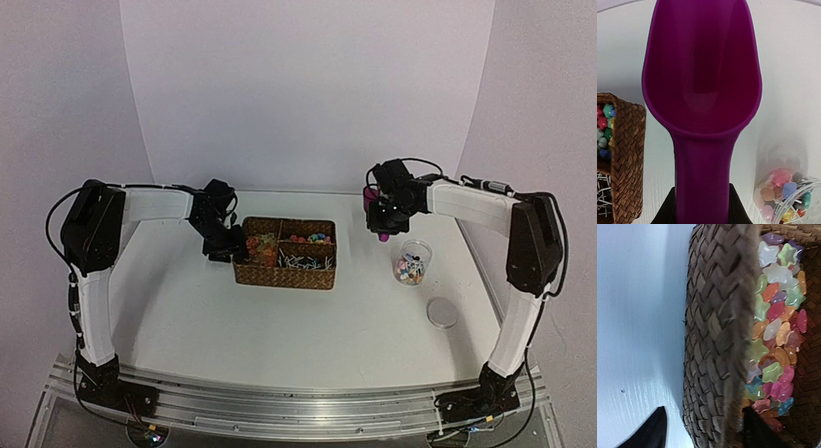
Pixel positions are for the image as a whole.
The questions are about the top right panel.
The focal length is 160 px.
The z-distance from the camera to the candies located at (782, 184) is 16.7 cm.
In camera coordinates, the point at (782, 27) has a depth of 23.6 cm.
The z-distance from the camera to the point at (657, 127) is 22.1 cm.
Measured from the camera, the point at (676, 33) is 9.3 cm away.
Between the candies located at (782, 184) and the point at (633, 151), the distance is 19.2 cm.
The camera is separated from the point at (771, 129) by 21.4 cm.
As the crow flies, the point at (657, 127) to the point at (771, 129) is 16.3 cm.
